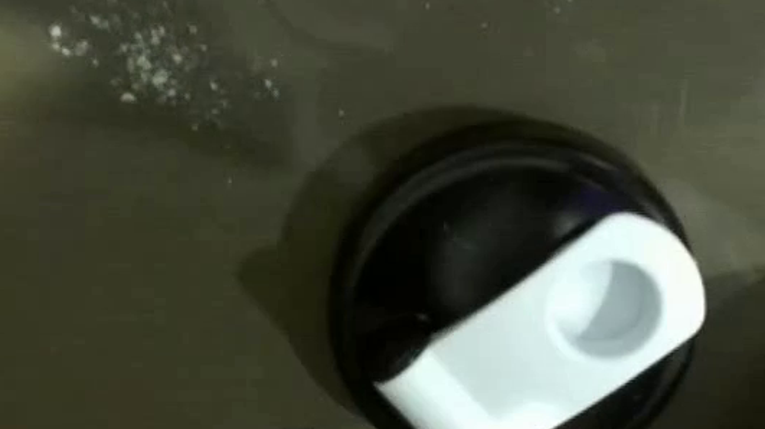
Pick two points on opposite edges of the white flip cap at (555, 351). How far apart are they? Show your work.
Real size: about 3.5 cm
Edge pixels: (511, 288), (592, 403)
Apparent size = sqrt((592 - 511)^2 + (403 - 288)^2) = 141 px
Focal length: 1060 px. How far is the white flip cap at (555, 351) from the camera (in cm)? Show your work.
Distance from the camera = focal length * real size / apparent size = 1060 * 3.5 / 141 = 26.3 cm
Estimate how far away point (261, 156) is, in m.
0.267
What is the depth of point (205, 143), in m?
0.266
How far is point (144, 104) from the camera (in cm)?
26.2
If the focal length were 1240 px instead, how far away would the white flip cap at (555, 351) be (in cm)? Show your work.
Distance from the camera = focal length * real size / apparent size = 1240 * 3.5 / 141 = 30.8 cm
